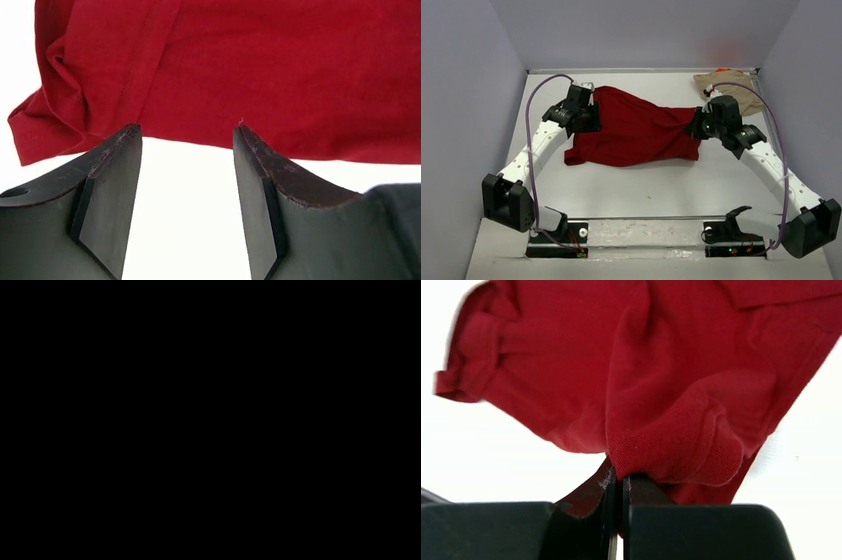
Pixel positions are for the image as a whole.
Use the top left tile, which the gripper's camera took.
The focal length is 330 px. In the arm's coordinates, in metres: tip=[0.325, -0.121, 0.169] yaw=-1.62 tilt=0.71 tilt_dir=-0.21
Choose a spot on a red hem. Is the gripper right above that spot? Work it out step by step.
Red hem: pixel (206, 130)
Going straight down, the gripper lands at: (171, 82)
Offset right in the picture ≈ 0.030 m
Offset up in the picture ≈ -0.045 m
Picture right, in the arm's axes = (cos(yaw), sin(yaw)) = (cos(-1.62), sin(-1.62)) = (-0.049, -0.999)
Picture up, in the arm's axes = (-sin(yaw), cos(yaw)) = (0.999, -0.049)
Move = offset right × picture right + offset up × picture up = 0.030 × (-0.049, -0.999) + (-0.045) × (0.999, -0.049) = (-0.046, -0.028) m
Target = tip + move = (0.325, -0.121) + (-0.046, -0.028) = (0.279, -0.149) m
Length of the move = √((-0.046)² + (-0.028)²) = 0.054 m
Lined up (within 0.02 m)? 0.054 ≥ 0.02, so no
